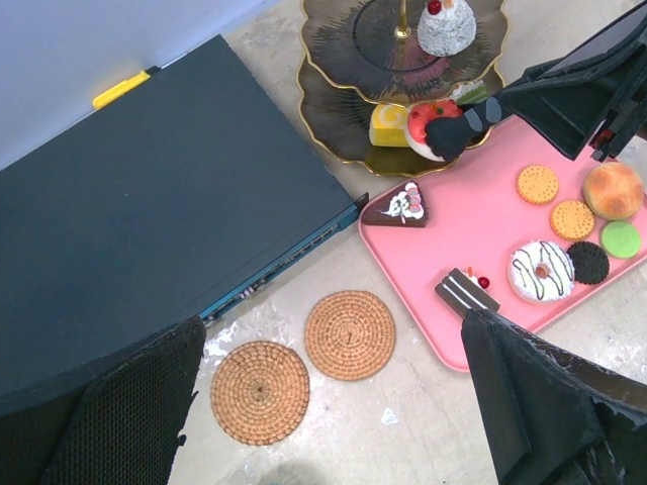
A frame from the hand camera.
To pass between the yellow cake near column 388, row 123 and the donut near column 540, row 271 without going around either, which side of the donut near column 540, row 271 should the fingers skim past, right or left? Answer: Left.
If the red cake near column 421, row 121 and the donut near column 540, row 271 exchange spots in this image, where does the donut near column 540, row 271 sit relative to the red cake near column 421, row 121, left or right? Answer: Left.
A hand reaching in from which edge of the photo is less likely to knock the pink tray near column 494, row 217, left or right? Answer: Left.
